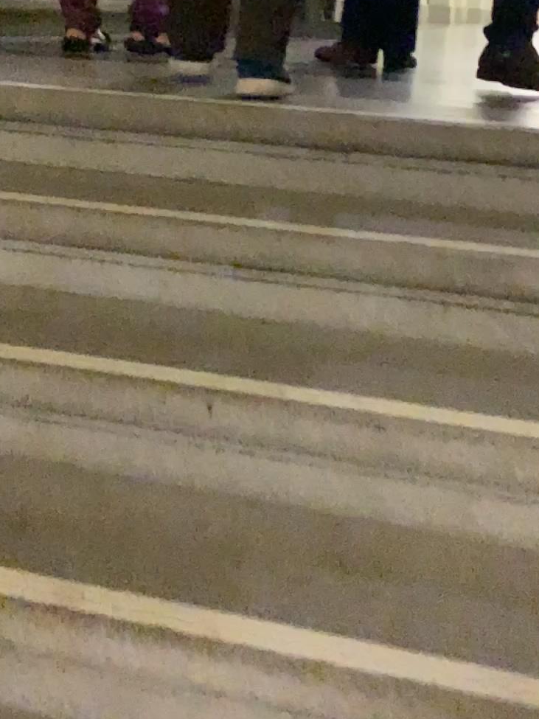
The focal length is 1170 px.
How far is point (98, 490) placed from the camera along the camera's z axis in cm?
158

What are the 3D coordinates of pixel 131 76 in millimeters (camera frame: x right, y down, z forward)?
(-284, -583, 2357)

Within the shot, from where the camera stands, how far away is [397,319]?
5.79 ft

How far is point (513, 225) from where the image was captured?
187 cm

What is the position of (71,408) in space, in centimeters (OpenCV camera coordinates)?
(-28, 7, 165)

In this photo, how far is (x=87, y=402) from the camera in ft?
5.37

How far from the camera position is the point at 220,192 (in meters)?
1.99

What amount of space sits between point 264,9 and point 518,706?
1443 mm

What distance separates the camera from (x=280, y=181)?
6.62ft

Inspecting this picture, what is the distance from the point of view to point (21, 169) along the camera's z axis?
2098mm

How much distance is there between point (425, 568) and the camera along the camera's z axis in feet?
4.70

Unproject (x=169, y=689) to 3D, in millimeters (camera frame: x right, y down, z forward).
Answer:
(-111, 363, 1351)

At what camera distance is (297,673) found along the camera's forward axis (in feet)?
4.19
